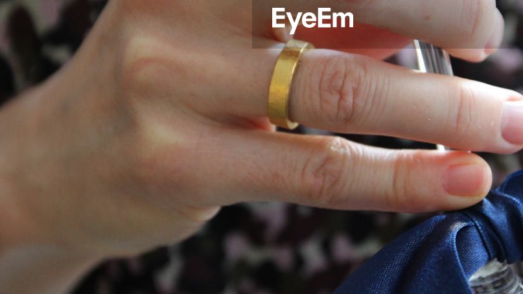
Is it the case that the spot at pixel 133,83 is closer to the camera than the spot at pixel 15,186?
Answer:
yes
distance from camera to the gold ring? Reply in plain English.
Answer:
From the viewpoint of this photo, the gold ring is 254 mm away.
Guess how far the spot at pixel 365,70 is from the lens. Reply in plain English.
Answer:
From where the picture was taken, the spot at pixel 365,70 is about 253 mm away.
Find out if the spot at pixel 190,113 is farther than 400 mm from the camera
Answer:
no
